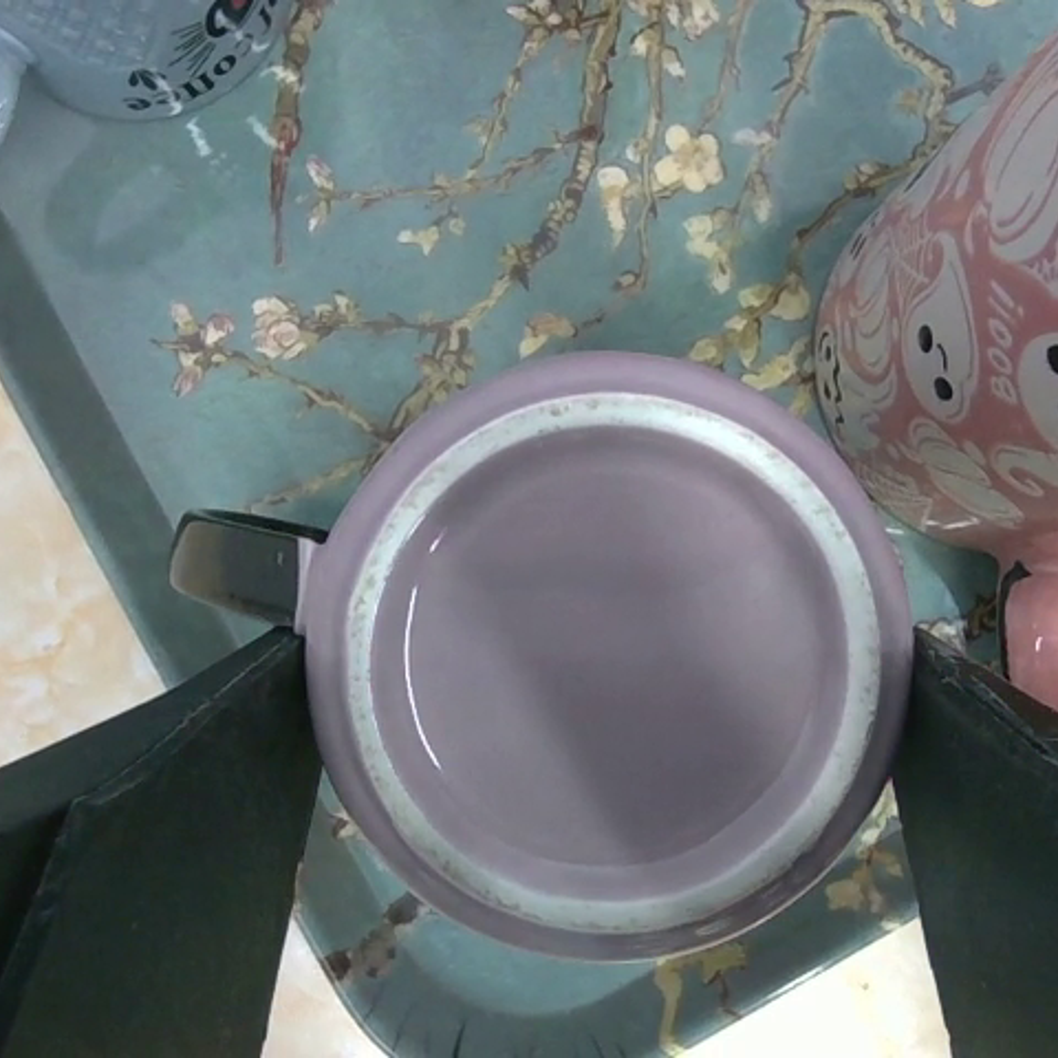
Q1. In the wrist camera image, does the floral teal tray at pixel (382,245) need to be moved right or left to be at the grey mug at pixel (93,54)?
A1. left

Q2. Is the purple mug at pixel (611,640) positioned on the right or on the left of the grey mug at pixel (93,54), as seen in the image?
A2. right

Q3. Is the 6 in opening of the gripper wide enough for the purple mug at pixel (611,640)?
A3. yes

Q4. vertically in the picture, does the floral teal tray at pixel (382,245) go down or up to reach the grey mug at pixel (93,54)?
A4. up

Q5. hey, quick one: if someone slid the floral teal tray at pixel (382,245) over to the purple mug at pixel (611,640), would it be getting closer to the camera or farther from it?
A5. closer

